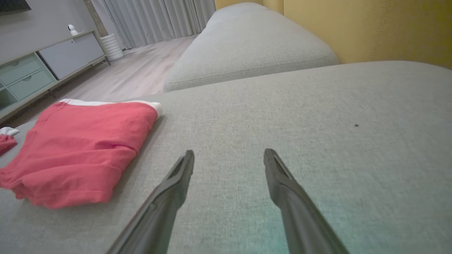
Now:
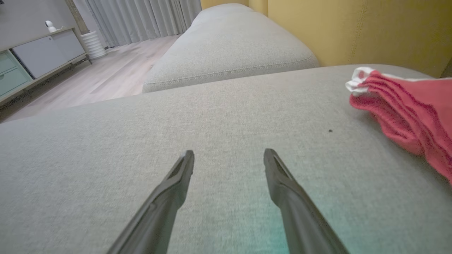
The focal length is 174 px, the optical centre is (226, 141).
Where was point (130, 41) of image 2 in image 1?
[146, 42]
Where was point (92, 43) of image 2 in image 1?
[111, 45]
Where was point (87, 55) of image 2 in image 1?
[106, 57]
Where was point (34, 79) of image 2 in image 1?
[57, 80]
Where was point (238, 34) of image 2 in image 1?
[255, 33]
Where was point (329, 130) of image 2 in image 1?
[356, 125]
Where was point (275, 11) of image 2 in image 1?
[291, 9]
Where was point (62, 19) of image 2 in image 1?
[82, 23]
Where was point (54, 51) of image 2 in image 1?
[76, 53]
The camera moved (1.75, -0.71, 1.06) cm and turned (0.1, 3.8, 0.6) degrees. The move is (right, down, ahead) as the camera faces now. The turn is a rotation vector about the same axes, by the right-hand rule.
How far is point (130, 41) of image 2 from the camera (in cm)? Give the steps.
Match in image 1: (146, 42)
Lens distortion: small
Corrected for the turn = (146, 42) rotated by (-0.1, -3.8, -0.6) degrees = (131, 40)
Shift in x = 131 - 130 = 1 px, too small to triangulate
Depth: about 321.6 cm
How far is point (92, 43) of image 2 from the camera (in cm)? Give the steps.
Match in image 1: (111, 45)
Lens distortion: too large to triangulate
Depth: about 253.0 cm
